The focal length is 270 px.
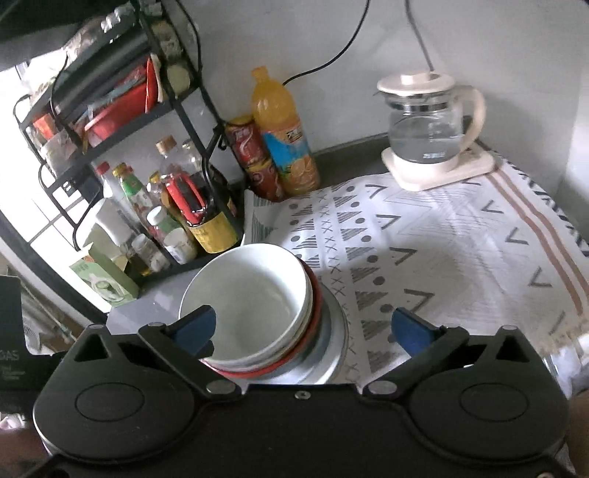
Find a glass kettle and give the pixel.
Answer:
(431, 129)

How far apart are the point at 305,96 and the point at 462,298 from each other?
48.4 cm

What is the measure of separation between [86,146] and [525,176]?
0.885 metres

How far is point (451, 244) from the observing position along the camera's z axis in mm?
396

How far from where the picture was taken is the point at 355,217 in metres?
0.502

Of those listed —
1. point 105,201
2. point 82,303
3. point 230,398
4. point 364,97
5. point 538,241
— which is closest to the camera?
point 230,398

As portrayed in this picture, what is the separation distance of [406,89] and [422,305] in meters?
0.348

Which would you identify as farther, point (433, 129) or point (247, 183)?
point (247, 183)

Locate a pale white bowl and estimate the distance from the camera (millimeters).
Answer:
(254, 294), 345 millimeters

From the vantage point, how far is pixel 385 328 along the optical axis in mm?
344

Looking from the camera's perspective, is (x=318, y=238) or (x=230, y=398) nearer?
(x=230, y=398)

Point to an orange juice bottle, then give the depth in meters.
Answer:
(284, 140), 0.498 meters

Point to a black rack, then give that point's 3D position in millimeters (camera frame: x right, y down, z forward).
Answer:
[134, 127], at (-266, -183, 349)

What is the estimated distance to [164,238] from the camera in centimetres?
51.6

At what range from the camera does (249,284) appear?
34.4 centimetres

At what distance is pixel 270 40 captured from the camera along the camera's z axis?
42.7cm

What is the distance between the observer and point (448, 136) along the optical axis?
420 mm

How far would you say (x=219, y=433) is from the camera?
0.137 feet

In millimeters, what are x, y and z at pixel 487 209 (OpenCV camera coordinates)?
(339, -61, 417)

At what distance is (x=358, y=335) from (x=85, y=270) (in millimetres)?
560

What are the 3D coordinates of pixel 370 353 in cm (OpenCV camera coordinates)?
(8.8, 14.5, 32.7)
